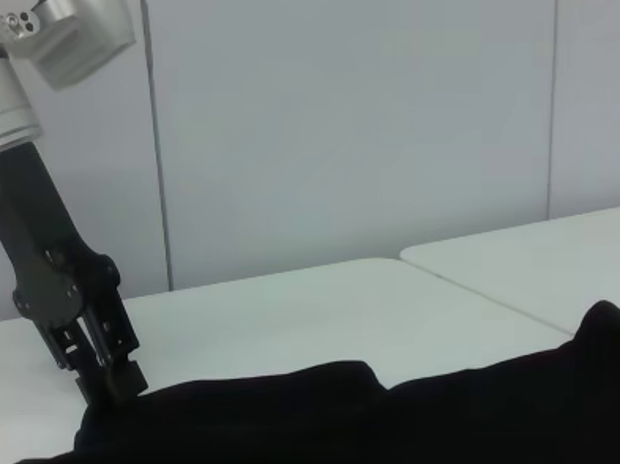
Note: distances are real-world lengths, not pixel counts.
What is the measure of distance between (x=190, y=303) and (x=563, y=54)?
44.2 cm

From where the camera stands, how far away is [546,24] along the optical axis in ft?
2.985

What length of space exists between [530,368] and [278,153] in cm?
33.3

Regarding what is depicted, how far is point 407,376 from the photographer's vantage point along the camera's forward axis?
0.592m

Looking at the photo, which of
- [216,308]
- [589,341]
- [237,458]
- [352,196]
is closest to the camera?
[237,458]

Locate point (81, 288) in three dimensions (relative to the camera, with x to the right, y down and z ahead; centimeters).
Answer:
(-12.5, 3.1, 52.0)

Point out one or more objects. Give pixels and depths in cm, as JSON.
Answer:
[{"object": "pale wall", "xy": [374, 65], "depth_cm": 84.9}]

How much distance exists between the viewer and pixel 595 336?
0.619 meters

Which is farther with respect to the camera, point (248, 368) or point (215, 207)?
point (215, 207)

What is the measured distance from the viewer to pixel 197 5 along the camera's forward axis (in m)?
0.772

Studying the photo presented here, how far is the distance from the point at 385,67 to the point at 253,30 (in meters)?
0.129

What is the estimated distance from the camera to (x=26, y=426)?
0.547 metres

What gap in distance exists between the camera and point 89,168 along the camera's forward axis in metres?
0.770

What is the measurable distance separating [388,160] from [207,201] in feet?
0.577

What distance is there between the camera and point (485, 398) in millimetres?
543

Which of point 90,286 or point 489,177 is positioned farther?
point 489,177

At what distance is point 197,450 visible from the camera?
45.2cm

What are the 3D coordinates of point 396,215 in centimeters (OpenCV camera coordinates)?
(8.1, -1.5, 89.9)
